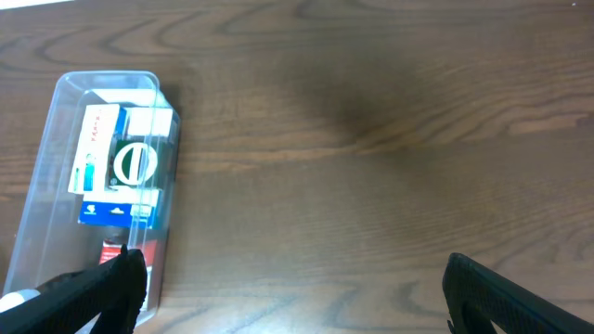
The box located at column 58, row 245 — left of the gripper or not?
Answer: yep
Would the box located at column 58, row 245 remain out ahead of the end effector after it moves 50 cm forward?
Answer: nope
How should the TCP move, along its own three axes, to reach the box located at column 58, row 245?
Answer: 28.3 cm to the left / 16.4 cm down / 21.1 cm forward
